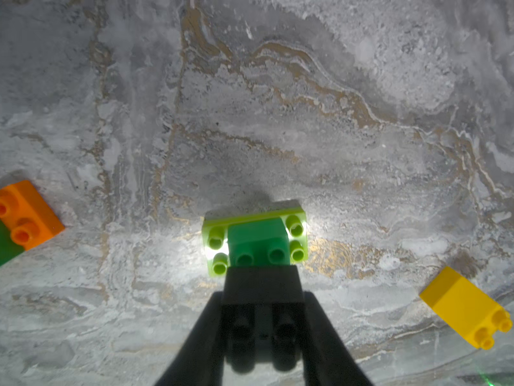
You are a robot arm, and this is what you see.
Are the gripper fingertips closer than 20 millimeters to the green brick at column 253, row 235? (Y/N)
N

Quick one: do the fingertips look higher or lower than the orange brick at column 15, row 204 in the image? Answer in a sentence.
The fingertips are lower in the image.

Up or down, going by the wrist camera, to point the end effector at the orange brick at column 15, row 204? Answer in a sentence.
Going by the hand-eye camera, the hand must shift toward the orange brick at column 15, row 204 up.

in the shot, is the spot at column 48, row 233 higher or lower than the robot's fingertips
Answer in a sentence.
In the shot, the spot at column 48, row 233 appears higher than the robot's fingertips.

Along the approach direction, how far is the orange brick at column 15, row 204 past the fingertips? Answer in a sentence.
Along where the gripper points, the separation between its tips and the orange brick at column 15, row 204 is 32 millimeters.

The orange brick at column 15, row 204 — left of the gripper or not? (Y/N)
Y

